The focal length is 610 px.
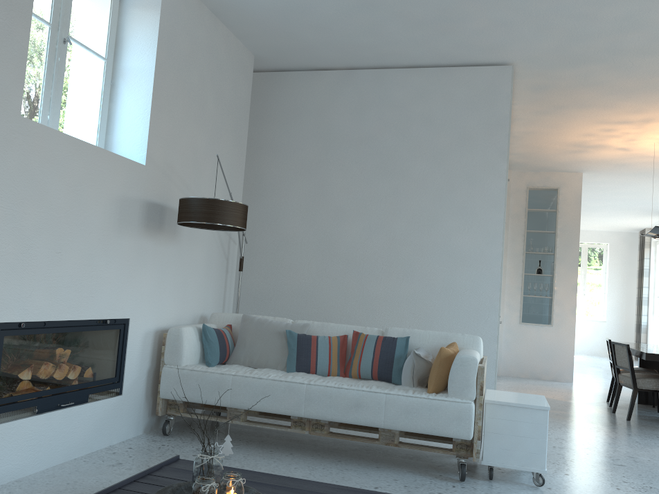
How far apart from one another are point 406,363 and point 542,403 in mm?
875

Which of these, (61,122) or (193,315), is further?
(193,315)

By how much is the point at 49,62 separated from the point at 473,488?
3.54m

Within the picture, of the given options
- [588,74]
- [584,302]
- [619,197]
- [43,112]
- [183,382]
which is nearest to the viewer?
[43,112]

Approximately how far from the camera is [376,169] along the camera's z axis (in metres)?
5.70

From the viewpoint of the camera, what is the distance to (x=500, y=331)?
376 inches

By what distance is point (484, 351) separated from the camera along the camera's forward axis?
208 inches

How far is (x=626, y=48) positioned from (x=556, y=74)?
2.38 ft

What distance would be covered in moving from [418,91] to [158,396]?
11.4 ft

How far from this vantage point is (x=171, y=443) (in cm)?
406

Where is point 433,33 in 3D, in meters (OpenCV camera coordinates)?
(0.84, -1.73, 4.99)

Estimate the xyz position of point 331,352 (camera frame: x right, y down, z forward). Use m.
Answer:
(0.01, 0.76, 4.40)

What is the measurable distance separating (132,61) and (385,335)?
263cm

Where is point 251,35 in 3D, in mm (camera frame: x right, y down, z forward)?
(-672, -1823, 5292)

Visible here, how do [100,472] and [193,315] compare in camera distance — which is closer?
[100,472]

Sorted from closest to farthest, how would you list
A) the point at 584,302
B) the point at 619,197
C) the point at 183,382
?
the point at 183,382, the point at 619,197, the point at 584,302

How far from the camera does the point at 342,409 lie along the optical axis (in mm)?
3855

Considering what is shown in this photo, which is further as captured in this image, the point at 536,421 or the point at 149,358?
the point at 149,358

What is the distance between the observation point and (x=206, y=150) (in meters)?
4.93

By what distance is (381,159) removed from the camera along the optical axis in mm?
5692

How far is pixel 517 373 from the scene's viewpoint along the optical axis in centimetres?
952

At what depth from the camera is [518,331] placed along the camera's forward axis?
31.4ft

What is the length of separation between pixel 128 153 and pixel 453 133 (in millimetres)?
2865
